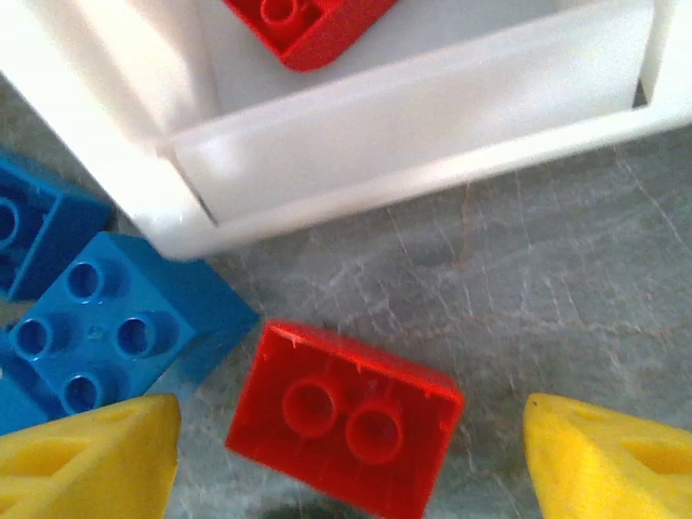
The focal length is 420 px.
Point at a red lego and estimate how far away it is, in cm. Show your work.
Location: (341, 422)
Edges: (246, 382), (444, 458)
Size in pixels = √((444 - 246)² + (458 - 382)²) = 212 px
Real size ≈ 4.7 cm
Depth = focal length · real size / size in pixels = 420 · 4.7 / 212 = 9.3 cm
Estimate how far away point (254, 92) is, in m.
0.125
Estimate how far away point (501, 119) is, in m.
0.079
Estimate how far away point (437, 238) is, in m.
0.118
